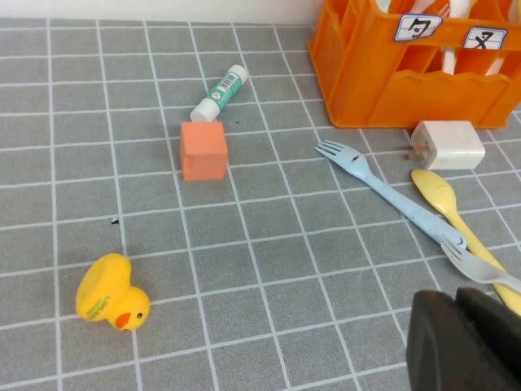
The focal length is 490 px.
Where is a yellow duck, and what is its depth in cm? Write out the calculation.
Location: (106, 295)
Endpoints: (82, 281), (148, 299)
Span in pixels = sqrt((148 - 82)^2 + (299 - 281)^2) = 68 px
Actual span: about 4.7 cm
Depth = focal length * actual span / span in pixels = 490 * 4.7 / 68 = 33.9 cm
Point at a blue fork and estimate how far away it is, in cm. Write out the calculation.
Location: (348, 158)
Endpoints: (324, 141), (465, 248)
Span in pixels = sqrt((465 - 324)^2 + (248 - 141)^2) = 177 px
Actual span: about 16.3 cm
Depth = focal length * actual span / span in pixels = 490 * 16.3 / 177 = 45.1 cm
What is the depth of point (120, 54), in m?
0.52
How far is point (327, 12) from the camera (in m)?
0.51
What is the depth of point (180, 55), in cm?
53.4
